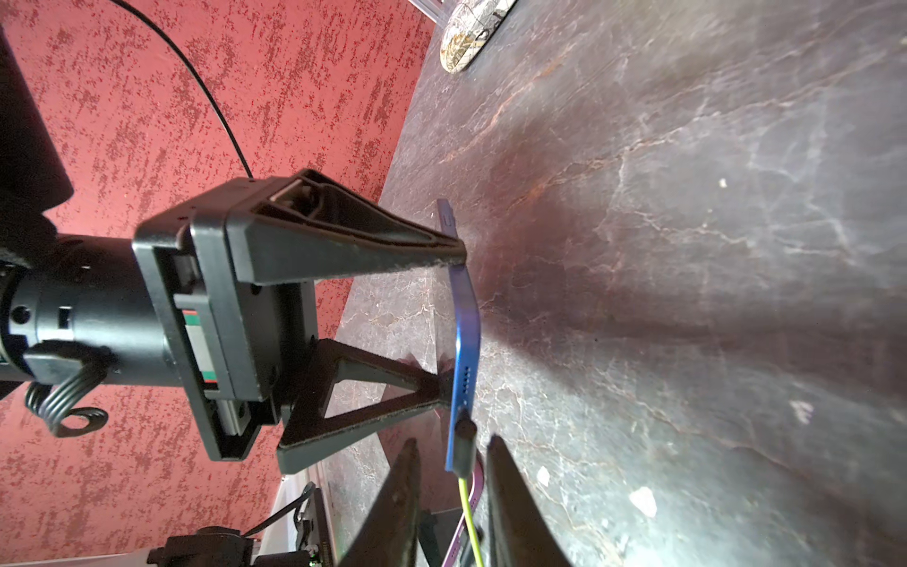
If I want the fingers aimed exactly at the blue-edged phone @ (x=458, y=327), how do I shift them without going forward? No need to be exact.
Right 0 centimeters, up 3 centimeters
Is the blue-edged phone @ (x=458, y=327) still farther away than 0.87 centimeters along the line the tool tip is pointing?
Yes
